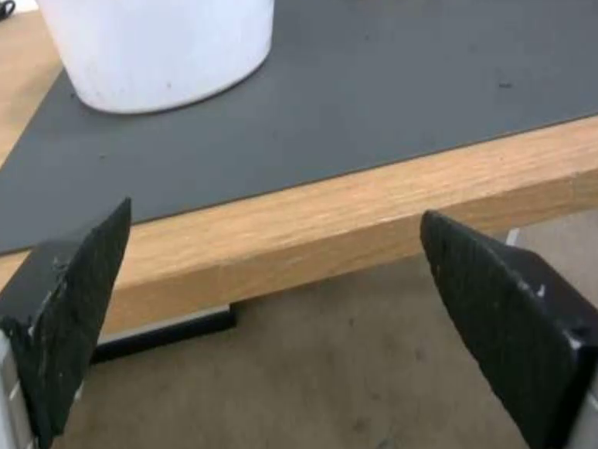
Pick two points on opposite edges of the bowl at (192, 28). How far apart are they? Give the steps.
Real size ≈ 17.8 cm
Edge pixels: (48, 28), (272, 28)
Apparent size = 272 - 48 = 224 px
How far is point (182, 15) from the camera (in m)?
0.257
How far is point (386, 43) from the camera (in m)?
0.340
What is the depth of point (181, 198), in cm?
22.0
